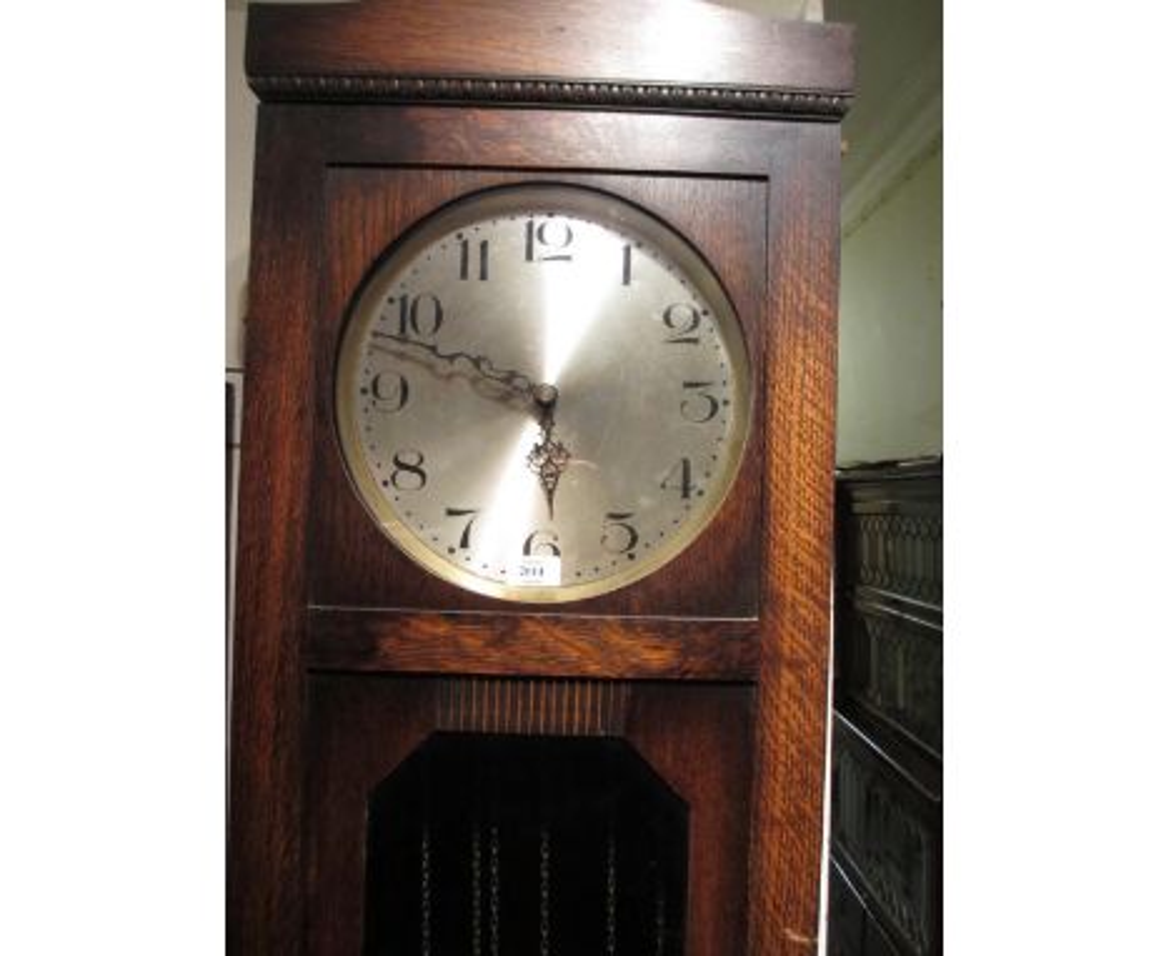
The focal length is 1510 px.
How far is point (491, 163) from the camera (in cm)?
95.0
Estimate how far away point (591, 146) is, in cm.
94.9
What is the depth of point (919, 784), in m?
1.14
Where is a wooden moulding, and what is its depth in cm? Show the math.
Position in the image: (531, 644)
Edges: (311, 639), (756, 649)
Size in the image = √((756 - 311)² + (649 - 639)²) = 445 px
Physical size ≈ 27.6 cm
Distance = focal length × physical size / size in the image = 1510 × 27.6 / 445 = 93.7 cm
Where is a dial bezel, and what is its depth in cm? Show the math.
Position in the image: (499, 208)
Edges: (399, 549), (659, 218)
Size in the image = √((659 - 399)² + (549 - 218)²) = 421 px
Physical size ≈ 26.6 cm
Distance = focal length × physical size / size in the image = 1510 × 26.6 / 421 = 95.4 cm
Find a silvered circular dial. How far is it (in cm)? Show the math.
Position in the image: (541, 391)
Edges: (541, 186), (541, 596)
Size in the image = 596 - 186 = 410 px
Physical size ≈ 25.9 cm
Distance = focal length × physical size / size in the image = 1510 × 25.9 / 410 = 95.4 cm
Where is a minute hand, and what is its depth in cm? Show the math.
Position in the image: (474, 366)
Edges: (374, 331), (536, 391)
Size in the image = √((536 - 374)² + (391 - 331)²) = 173 px
Physical size ≈ 10.9 cm
Distance = focal length × physical size / size in the image = 1510 × 10.9 / 173 = 95.1 cm
